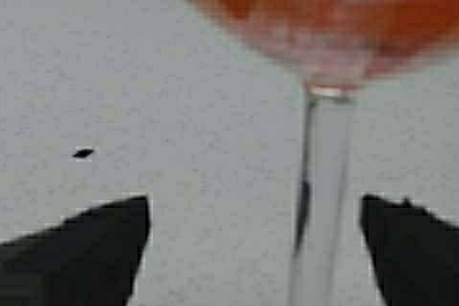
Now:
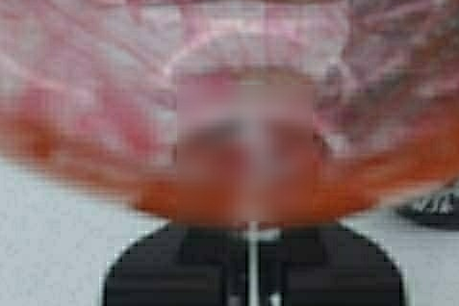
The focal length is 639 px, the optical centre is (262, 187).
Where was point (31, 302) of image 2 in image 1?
[84, 115]
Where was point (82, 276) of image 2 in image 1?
[140, 98]
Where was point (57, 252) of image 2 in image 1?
[114, 78]
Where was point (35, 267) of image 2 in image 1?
[90, 88]
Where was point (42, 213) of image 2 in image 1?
[100, 48]
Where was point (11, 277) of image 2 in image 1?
[64, 94]
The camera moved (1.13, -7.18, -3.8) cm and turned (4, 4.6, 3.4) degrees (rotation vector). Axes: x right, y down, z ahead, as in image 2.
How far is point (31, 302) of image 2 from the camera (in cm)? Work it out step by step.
Same point in image 1: (84, 115)
Lens distortion: small
Corrected for the turn = (84, 115) rotated by (-4, -4.6, -3.4) degrees = (26, 171)
Disparity in y = 171 − 302 = -131 px
Pixels from centre = 171 − 187 = -16 px
Depth = (focal length × move down − pixels from centre × move ahead) ÷ disparity = (639 × (-7.18) − (-16) × (-3.8)) ÷ (-131) = (-4588.02 − 60.8) ÷ (-131) = -4648.82 ÷ (-131) = 35.5 cm
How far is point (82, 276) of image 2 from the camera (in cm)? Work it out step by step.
Same point in image 1: (140, 98)
Lens distortion: small
Corrected for the turn = (140, 98) rotated by (-4, -4.6, -3.4) degrees = (83, 151)
Disparity in y = 151 − 276 = -125 px
Pixels from centre = 151 − 187 = -36 px
Depth = (focal length × move down − pixels from centre × move ahead) ÷ disparity = (639 × (-7.18) − (-36) × (-3.8)) ÷ (-125) = (-4588.02 − 136.8) ÷ (-125) = -4724.82 ÷ (-125) = 37.8 cm
